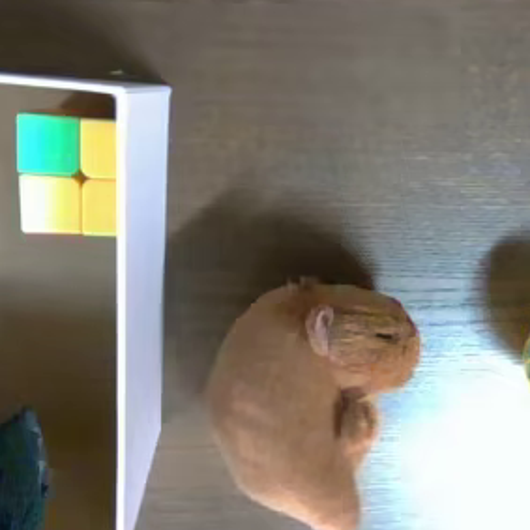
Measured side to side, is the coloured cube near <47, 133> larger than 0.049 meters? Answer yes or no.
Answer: no
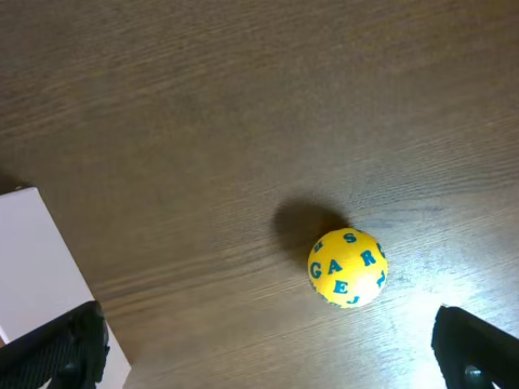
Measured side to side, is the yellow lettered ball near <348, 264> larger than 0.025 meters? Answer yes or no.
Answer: yes
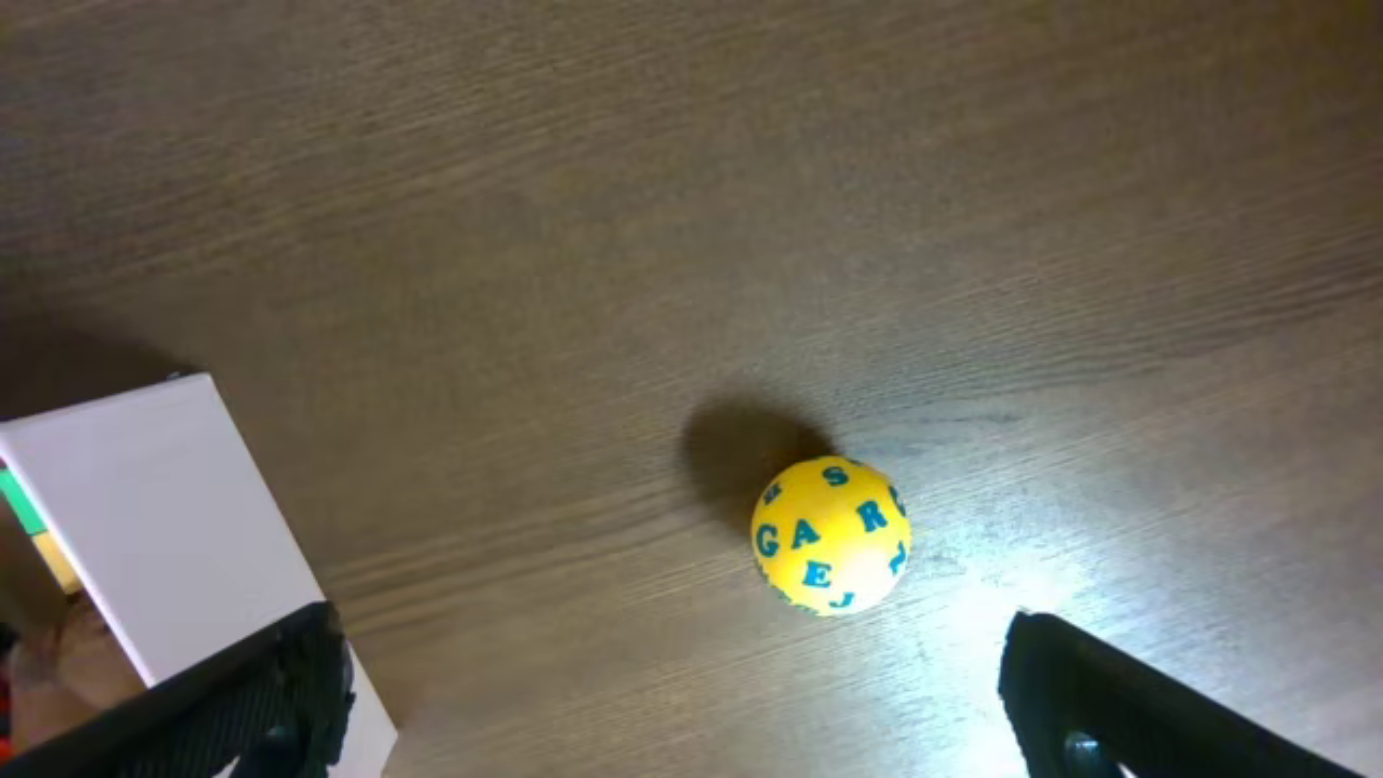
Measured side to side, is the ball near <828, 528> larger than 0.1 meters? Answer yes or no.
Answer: no
